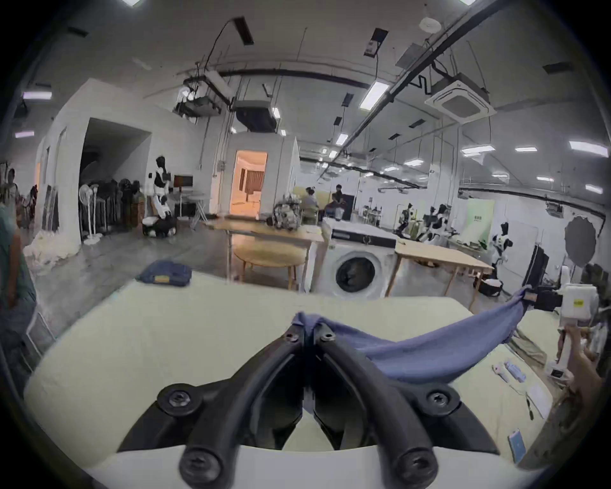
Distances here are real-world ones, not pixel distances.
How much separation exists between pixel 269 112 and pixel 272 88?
2626mm

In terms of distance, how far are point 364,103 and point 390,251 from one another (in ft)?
12.215

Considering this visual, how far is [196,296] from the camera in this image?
681mm

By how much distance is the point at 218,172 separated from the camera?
5.340m

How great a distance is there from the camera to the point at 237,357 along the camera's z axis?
17.91 inches

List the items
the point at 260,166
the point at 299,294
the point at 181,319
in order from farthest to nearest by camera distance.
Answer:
the point at 260,166 → the point at 299,294 → the point at 181,319

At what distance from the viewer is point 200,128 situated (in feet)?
14.823

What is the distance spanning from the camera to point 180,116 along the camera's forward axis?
3778mm

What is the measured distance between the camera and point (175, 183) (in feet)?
12.754

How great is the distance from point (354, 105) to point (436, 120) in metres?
3.459

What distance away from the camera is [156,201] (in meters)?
2.572

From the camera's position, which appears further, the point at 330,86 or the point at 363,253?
the point at 330,86

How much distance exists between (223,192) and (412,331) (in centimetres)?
658.9

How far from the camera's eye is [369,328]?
703 millimetres

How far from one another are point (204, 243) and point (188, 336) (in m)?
2.992

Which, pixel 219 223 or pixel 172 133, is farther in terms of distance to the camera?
pixel 172 133

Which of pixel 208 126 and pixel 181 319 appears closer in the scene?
pixel 181 319

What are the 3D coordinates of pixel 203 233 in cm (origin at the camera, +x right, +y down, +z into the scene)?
(-226.1, -25.5, 359.1)

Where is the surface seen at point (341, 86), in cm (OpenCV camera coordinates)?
(125.5, -550.5, 462.6)

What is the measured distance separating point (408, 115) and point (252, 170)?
656.6 cm

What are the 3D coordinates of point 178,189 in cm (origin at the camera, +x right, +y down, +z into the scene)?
(-356.1, -156.5, 412.7)

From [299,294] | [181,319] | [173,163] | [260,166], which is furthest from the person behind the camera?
[260,166]

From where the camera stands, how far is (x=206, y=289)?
75.6 centimetres
